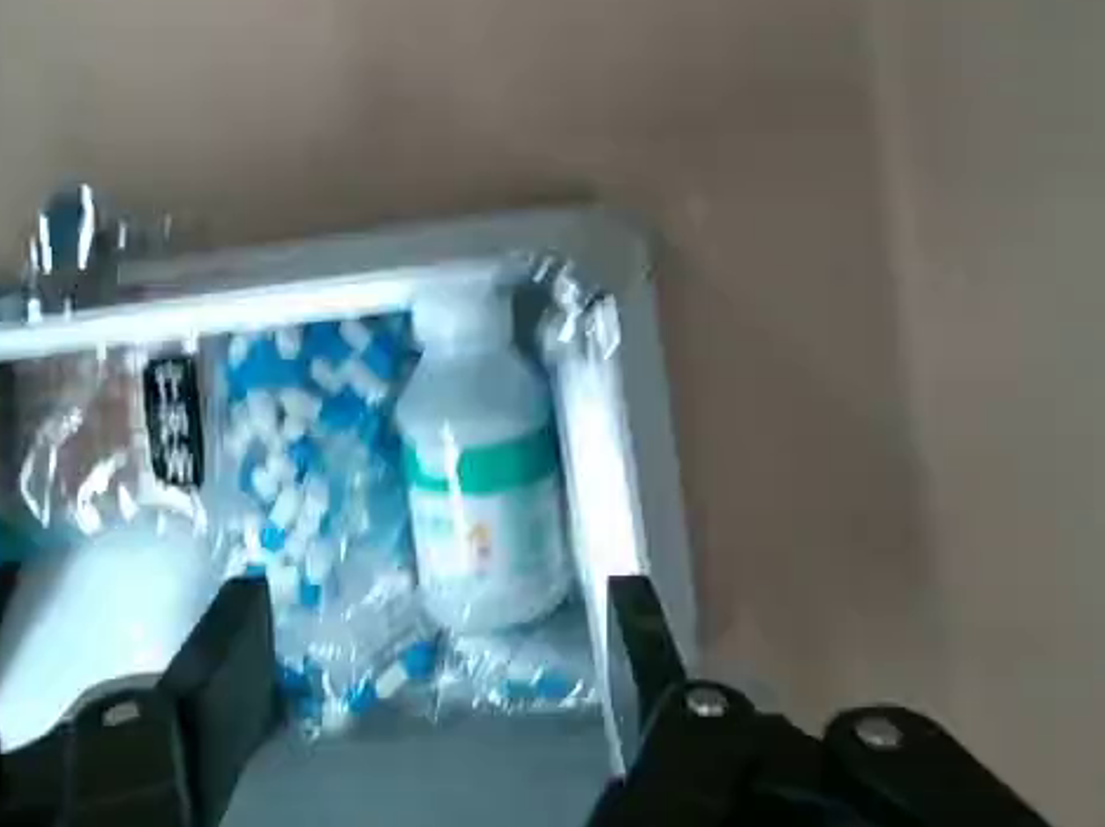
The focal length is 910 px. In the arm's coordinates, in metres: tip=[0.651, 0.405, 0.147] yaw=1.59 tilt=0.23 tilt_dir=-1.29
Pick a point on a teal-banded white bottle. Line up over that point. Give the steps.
Teal-banded white bottle: at (473, 407)
Going straight down, the gripper lands at: (546, 423)
Error right in the picture ≈ -0.019 m
Error up in the picture ≈ 0.005 m
Picture right, in the arm's axes = (cos(yaw), sin(yaw)) = (cos(1.59), sin(1.59)) = (-0.019, 1.000)
Picture up, in the arm's axes = (-sin(yaw), cos(yaw)) = (-1.000, -0.019)
Move = error right × picture right + error up × picture up = -0.019 × (-0.019, 1.000) + 0.005 × (-1.000, -0.019) = (-0.005, -0.019) m
Goal = tip + move = (0.651, 0.405) + (-0.005, -0.019) = (0.646, 0.386) m
Distance to move = √((-0.005)² + (-0.019)²) = 0.01965 m
Already lined up (within 0.02 m)? 0.01965 < 0.02, so yes
